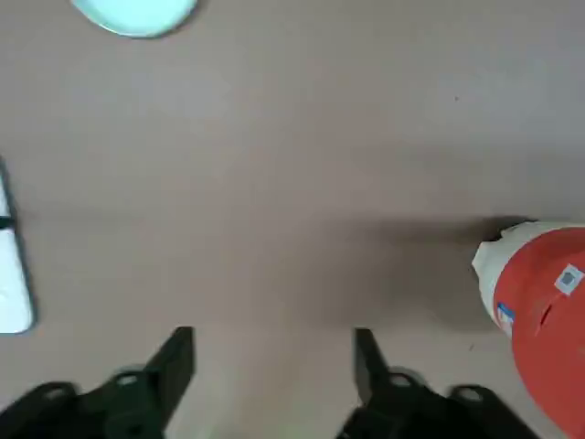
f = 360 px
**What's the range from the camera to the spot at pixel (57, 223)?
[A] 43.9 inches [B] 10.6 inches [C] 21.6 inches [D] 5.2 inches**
C

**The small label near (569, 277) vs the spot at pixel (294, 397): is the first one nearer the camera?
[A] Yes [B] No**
A

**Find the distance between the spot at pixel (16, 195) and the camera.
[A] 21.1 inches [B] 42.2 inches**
A

